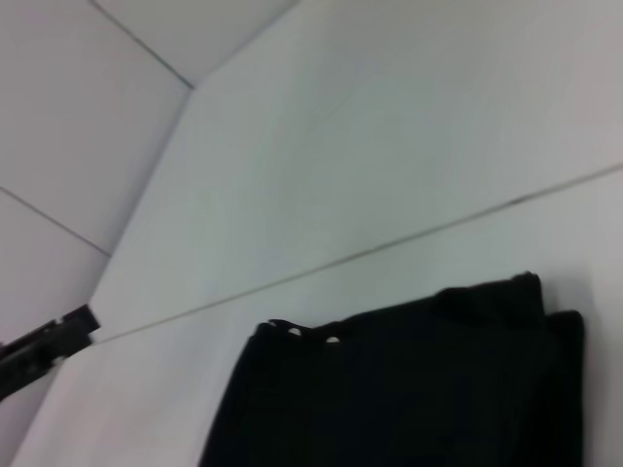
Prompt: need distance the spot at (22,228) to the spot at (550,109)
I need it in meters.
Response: Approximately 0.764 meters.

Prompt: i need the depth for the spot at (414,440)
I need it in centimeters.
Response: Approximately 32.8 centimeters.

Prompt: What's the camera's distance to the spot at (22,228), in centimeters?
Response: Approximately 88.1 centimeters.

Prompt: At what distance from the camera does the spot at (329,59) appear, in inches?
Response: Approximately 29.2 inches.

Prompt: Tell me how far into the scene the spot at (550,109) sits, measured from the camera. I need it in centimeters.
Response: Approximately 40.8 centimeters.

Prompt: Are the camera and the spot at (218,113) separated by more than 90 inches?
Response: No.

